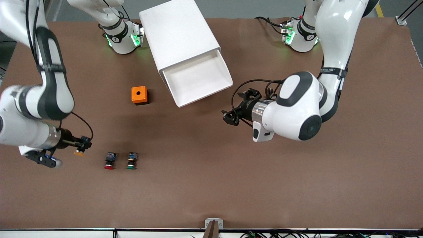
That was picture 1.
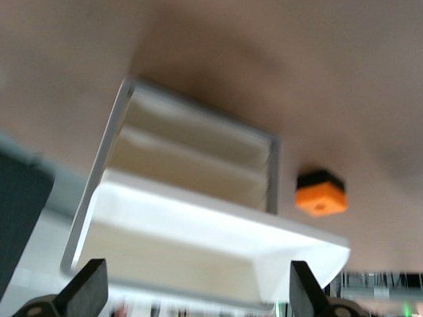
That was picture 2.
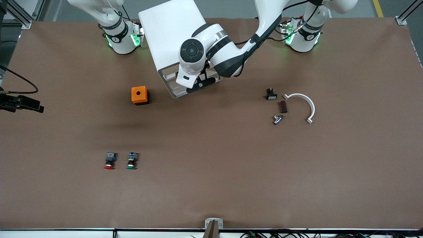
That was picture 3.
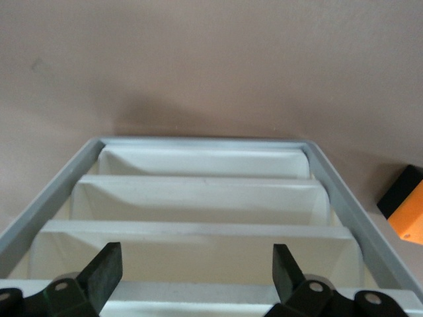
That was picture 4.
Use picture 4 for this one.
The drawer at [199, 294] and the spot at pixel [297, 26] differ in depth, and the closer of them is the drawer at [199, 294].
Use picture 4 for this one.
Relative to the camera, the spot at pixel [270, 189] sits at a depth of 10 inches.
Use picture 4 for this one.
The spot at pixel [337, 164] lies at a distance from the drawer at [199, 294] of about 11 inches.
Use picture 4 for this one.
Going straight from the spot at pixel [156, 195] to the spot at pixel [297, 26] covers 9 inches.
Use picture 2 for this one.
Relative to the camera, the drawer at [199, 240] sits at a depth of 17 inches.
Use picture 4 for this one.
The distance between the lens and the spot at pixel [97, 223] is 8 inches.
